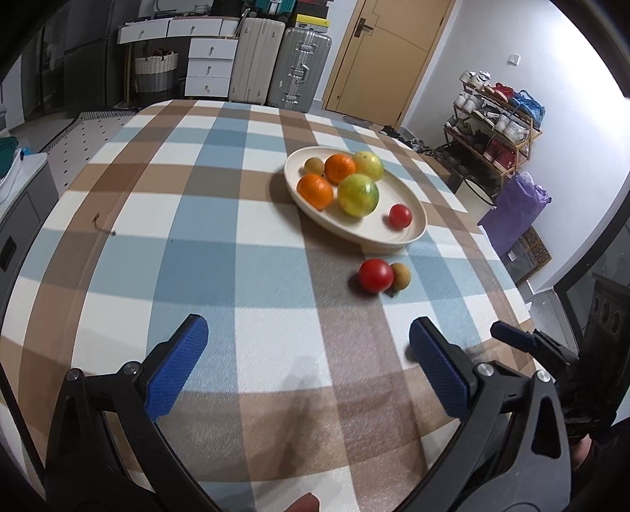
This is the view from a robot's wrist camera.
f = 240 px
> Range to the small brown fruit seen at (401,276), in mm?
217
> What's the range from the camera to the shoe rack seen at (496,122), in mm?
1039
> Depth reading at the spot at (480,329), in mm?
228
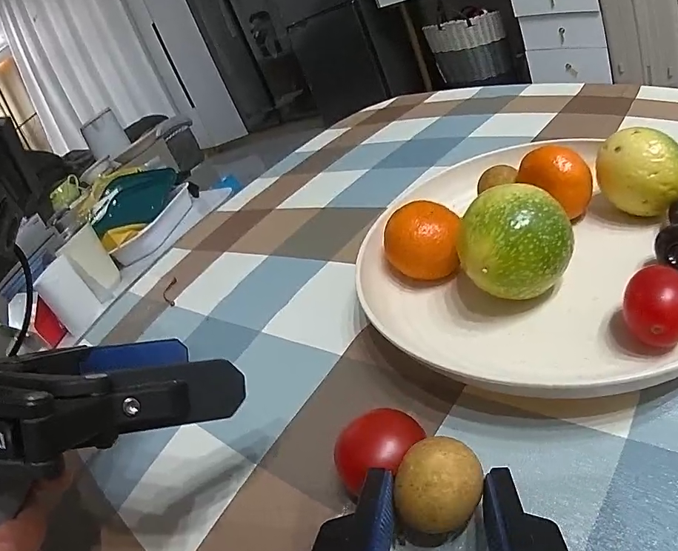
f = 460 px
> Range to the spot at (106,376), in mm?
118
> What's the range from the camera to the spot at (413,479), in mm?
109
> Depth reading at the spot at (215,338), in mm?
278
